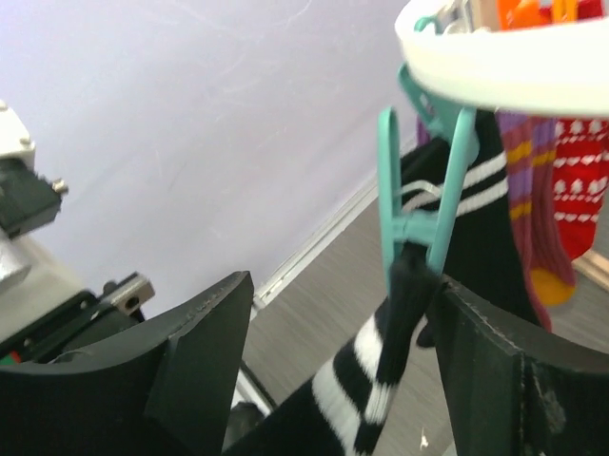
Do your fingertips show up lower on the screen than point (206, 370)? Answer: No
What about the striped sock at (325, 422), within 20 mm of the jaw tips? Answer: No
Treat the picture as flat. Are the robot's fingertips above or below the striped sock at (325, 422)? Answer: Above
